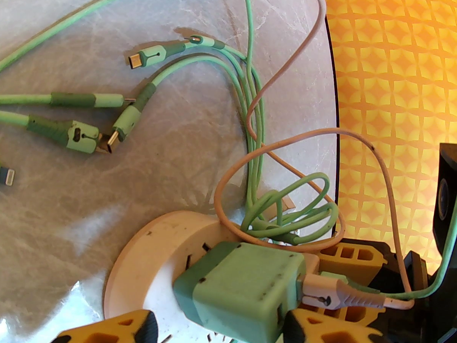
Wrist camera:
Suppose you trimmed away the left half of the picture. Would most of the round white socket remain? no
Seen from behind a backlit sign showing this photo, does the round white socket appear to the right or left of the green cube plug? right
